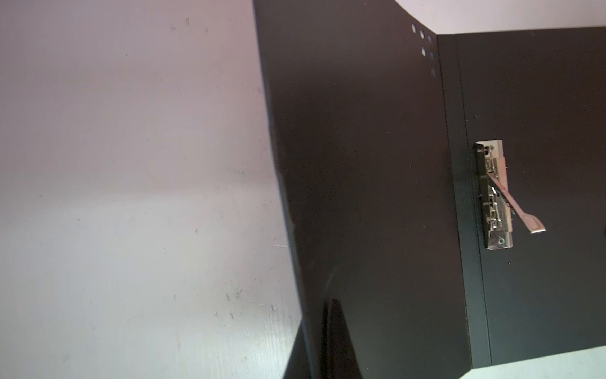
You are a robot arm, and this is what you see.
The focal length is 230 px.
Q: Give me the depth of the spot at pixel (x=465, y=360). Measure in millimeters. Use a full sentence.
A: The distance between the lens and the spot at pixel (x=465, y=360) is 214 mm.
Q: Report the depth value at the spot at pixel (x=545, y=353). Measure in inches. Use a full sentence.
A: In camera coordinates, the spot at pixel (x=545, y=353) has a depth of 8.7 in.
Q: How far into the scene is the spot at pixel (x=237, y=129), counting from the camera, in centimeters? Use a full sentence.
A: From where the picture was taken, the spot at pixel (x=237, y=129) is about 21.3 cm away.
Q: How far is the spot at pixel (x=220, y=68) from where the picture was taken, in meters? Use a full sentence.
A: The spot at pixel (x=220, y=68) lies at roughly 0.214 m from the camera.
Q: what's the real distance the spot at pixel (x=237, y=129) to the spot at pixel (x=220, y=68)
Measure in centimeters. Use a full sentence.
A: The direct distance between the spot at pixel (x=237, y=129) and the spot at pixel (x=220, y=68) works out to 5.4 cm.
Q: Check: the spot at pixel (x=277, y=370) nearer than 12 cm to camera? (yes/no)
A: no
